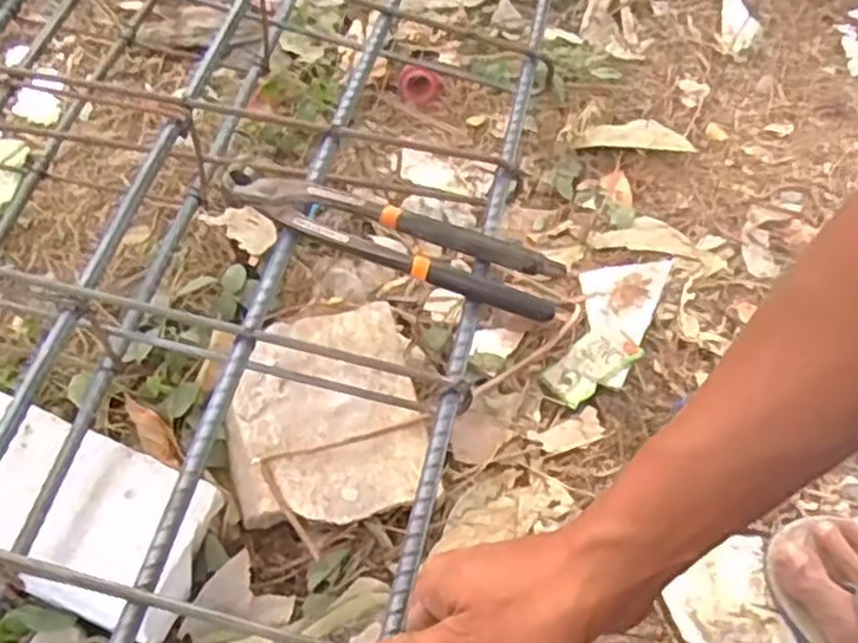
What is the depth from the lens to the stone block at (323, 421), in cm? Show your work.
Edge pixels: (331, 314), (331, 524)
Actual size parallel to the image plane ≈ 15.9 cm
Size in the image = 524 − 314 = 210 px
Focal length ≈ 820 px
Depth = focal length × actual size ÷ size in the image = 820 × 15.9 ÷ 210 = 62.1 cm
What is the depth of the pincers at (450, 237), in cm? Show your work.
Edge pixels: (225, 193), (555, 304)
Actual size parallel to the image plane ≈ 21.9 cm
Size in the image = √((555 − 225)² + (304 − 193)²) = 348 px
Depth = focal length × actual size ÷ size in the image = 820 × 21.9 ÷ 348 = 51.6 cm
